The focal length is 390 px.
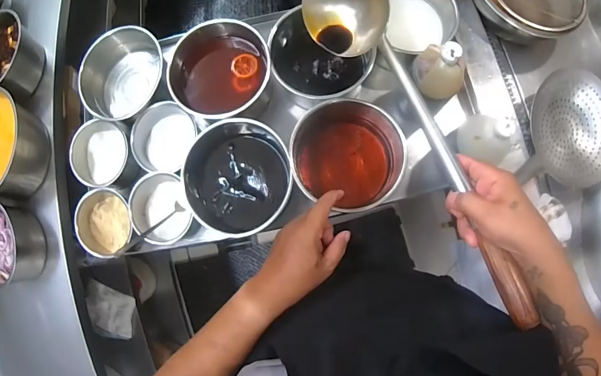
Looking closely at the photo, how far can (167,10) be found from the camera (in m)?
1.579

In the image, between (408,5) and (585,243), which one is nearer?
(408,5)

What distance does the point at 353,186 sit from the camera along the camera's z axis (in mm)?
677

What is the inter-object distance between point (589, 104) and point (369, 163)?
53.1 cm

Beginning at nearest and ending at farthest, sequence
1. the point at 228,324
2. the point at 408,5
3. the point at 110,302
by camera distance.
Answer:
1. the point at 228,324
2. the point at 408,5
3. the point at 110,302

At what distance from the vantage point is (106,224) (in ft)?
2.180

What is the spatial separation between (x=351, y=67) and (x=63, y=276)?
66.3 centimetres

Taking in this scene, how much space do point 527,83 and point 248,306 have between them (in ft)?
2.465

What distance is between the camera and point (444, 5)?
612 millimetres

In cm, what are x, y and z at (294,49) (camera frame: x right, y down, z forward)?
(-1.5, -25.5, 68.6)

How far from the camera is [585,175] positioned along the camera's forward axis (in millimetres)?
664

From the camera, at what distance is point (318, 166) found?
26.50 inches

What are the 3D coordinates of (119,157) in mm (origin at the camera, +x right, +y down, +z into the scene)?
(-347, -46, 682)

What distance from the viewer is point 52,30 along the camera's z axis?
65.1 centimetres

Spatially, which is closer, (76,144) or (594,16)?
(76,144)

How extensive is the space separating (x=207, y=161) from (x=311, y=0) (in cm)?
31.0

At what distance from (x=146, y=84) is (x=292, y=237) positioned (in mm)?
454

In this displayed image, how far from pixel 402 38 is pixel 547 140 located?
0.394 metres

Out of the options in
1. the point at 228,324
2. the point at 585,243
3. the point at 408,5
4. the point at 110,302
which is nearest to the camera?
the point at 228,324

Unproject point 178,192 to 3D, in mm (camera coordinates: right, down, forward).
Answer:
(-220, 13, 677)

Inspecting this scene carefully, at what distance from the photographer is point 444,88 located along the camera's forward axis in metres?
0.522

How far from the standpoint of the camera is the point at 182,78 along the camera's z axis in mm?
653
